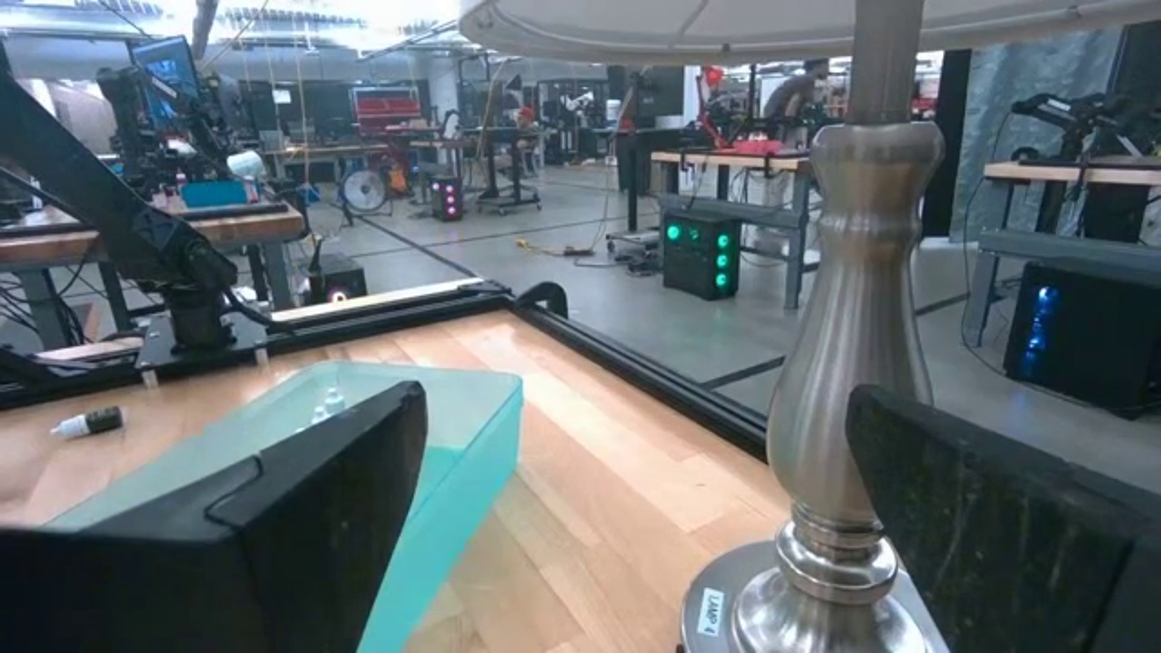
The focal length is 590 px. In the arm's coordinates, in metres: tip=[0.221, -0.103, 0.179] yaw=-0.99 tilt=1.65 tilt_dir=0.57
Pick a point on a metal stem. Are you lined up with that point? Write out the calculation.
Metal stem: pixel (871, 363)
Spot straight below the gripper: below the picture
Offset right in the picture ≈ 0.088 m
Offset up in the picture ≈ 0.088 m
Picture right, in the arm's axes = (cos(yaw), sin(yaw)) = (cos(-0.99), sin(-0.99)) = (0.549, -0.836)
Picture up, in the arm's axes = (-sin(yaw), cos(yaw)) = (0.836, 0.549)
Move = offset right × picture right + offset up × picture up = 0.088 × (0.549, -0.836) + 0.088 × (0.836, 0.549) = (0.122, -0.025) m
New position = tip + move = (0.221, -0.103) + (0.122, -0.025) = (0.343, -0.128) m
Distance to move = √(0.122² + (-0.025)²) = 0.125 m
Lined up (within 0.02 m)? 0.125 ≥ 0.02, so no
